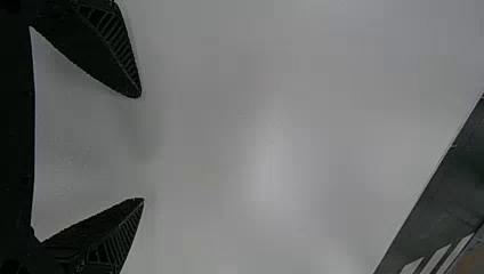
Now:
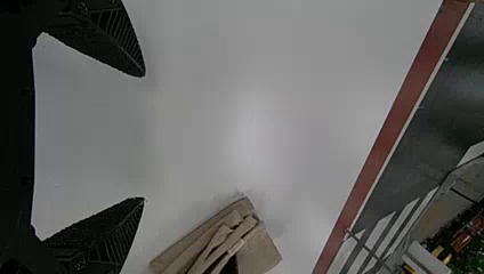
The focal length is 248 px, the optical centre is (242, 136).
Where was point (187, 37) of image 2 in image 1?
[232, 84]
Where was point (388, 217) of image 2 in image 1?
[415, 262]
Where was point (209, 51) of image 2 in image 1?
[254, 100]
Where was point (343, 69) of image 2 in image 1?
[395, 118]
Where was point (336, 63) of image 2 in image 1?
[389, 112]
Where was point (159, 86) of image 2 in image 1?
[194, 137]
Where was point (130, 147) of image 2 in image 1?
[155, 203]
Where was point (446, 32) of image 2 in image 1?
out of view
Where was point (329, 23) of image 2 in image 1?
[386, 70]
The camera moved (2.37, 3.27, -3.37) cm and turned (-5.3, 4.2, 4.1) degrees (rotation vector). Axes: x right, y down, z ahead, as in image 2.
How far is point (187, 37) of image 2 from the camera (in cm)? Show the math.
Match in image 1: (232, 84)
Lens distortion: small
With the camera's turn undone = (232, 84) rotated by (5.3, -4.2, -4.1) degrees = (209, 61)
Parallax in y = 61 - 37 = 24 px
Pixels from centre = 61 - 136 = -75 px
Depth = (focal length * move down - pixels from centre * move ahead) / parallax = (248 * 3.27 - (-75) * (-3.37)) / 24 = (810.96 - 252.75) / 24 = 558.21 / 24 = 23.3 cm
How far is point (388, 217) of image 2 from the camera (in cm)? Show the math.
Match in image 1: (415, 262)
Lens distortion: small
With the camera's turn undone = (415, 262) rotated by (5.3, -4.2, -4.1) degrees = (390, 219)
Parallax in x = 390 - 388 = 2 px, too small to triangulate
Estimated depth ~ 419.7 cm
